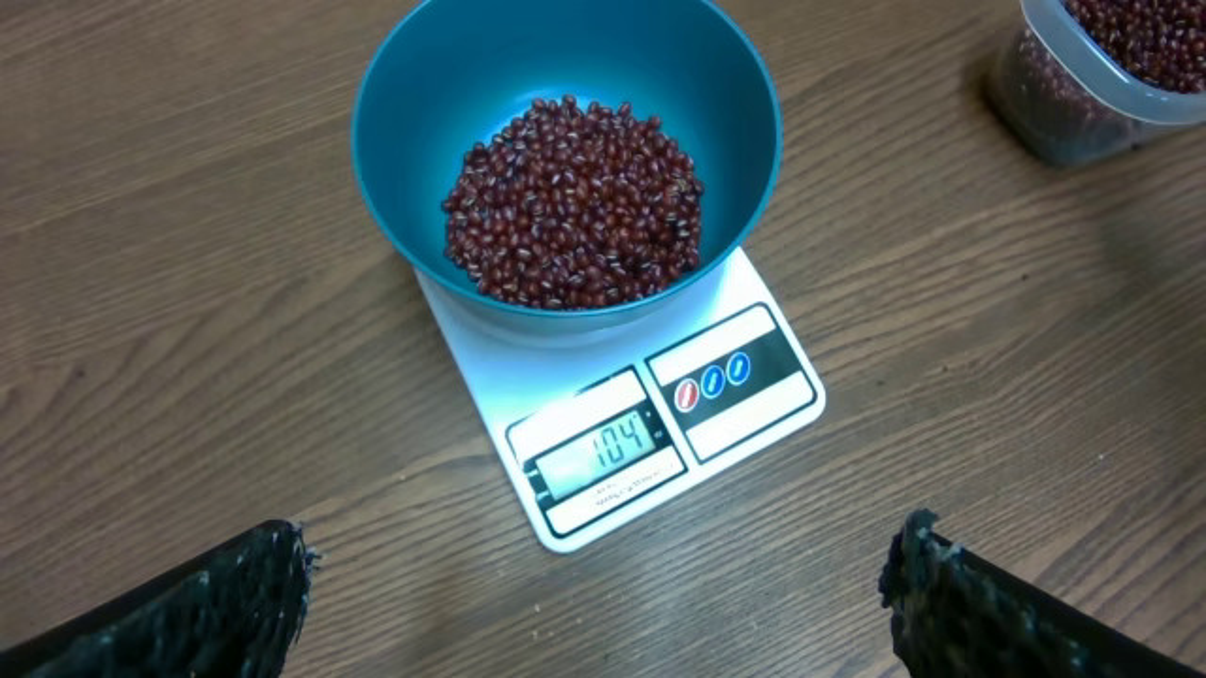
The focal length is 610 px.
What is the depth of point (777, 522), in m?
0.290
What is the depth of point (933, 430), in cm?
30.7
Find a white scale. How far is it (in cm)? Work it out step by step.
Location: (630, 407)
Edges: (483, 418), (759, 280)
Size in the image = sqrt((759 - 483)**2 + (418 - 280)**2) = 309 px
Real size ~ 15.1 cm
Depth = focal length * real size / size in the image = 610 * 15.1 / 309 = 29.8 cm
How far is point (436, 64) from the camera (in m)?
0.272
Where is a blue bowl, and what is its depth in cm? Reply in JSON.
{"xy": [479, 55], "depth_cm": 28.6}
